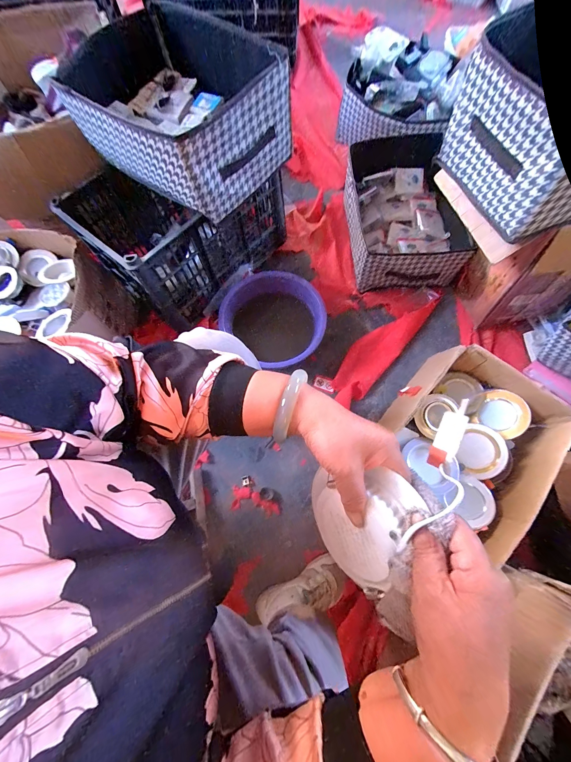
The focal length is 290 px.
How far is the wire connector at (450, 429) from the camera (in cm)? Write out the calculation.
Opposite edges: (466, 399), (438, 468)
True span ≈ 8.3 cm
Span in the image = √((466 - 438)² + (468 - 399)²) = 74 px
Depth = focal length · true span / span in the image = 290 · 8.3 / 74 = 32.5 cm
